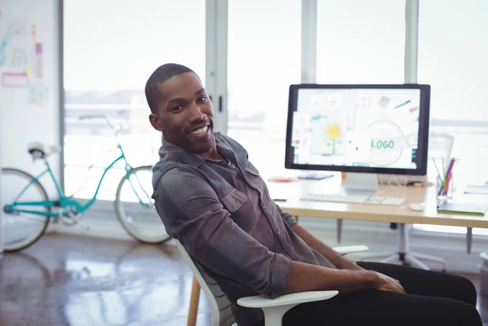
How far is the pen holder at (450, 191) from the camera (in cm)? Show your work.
Opposite edges: (452, 176), (437, 206)
Real span ≈ 14.6 cm
Span in pixels = sqrt((452 - 437)^2 + (206 - 176)^2) = 34 px
Focal length ≈ 590 px
Distance from the camera = focal length * real span / span in pixels = 590 * 14.6 / 34 = 253.4 cm
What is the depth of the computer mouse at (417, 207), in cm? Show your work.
Opposite edges: (409, 206), (425, 206)
Real span ≈ 6.0 cm
Span in pixels = 425 - 409 = 16 px
Distance from the camera = focal length * real span / span in pixels = 590 * 6.0 / 16 = 221.2 cm
